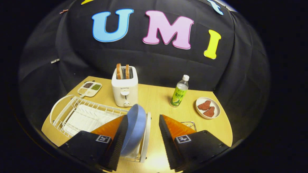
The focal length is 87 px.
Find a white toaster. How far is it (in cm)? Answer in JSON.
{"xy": [124, 88], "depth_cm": 34.6}
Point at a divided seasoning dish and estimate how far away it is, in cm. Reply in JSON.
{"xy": [89, 88], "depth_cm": 48.0}
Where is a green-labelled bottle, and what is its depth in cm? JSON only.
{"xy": [179, 92], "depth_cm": 38.7}
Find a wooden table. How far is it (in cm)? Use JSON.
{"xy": [156, 96], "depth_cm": 52.5}
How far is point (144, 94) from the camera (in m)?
0.538
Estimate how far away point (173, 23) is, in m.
0.414
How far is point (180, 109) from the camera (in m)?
0.436
